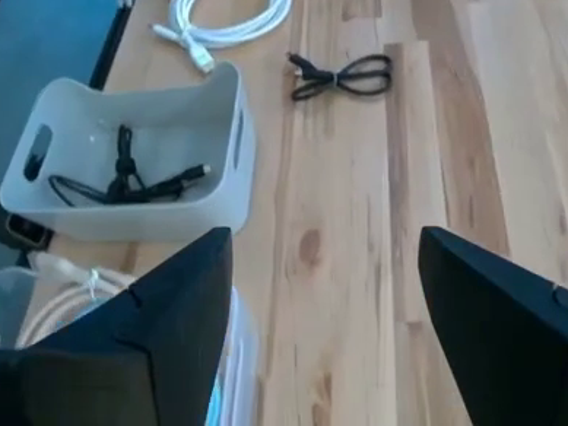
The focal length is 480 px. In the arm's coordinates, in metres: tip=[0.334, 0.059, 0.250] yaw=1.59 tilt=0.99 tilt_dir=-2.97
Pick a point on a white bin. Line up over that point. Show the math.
White bin: pixel (133, 156)
Going straight down, the gripper lands at: (395, 410)
Offset right in the picture ≈ -0.228 m
Offset up in the picture ≈ 0.232 m
Picture right, in the arm's axes = (cos(yaw), sin(yaw)) = (cos(1.59), sin(1.59)) = (-0.019, 1.000)
Picture up, in the arm's axes = (-sin(yaw), cos(yaw)) = (-1.000, -0.019)
Move = offset right * picture right + offset up * picture up = -0.228 * (-0.019, 1.000) + 0.232 * (-1.000, -0.019) = (-0.228, -0.232) m
Target = tip + move = (0.334, 0.059) + (-0.228, -0.232) = (0.106, -0.173) m
Distance to move = sqrt((-0.228)^2 + (-0.232)^2) = 0.325 m
Already lined up (within 0.02 m)? 0.325 >= 0.02, so no
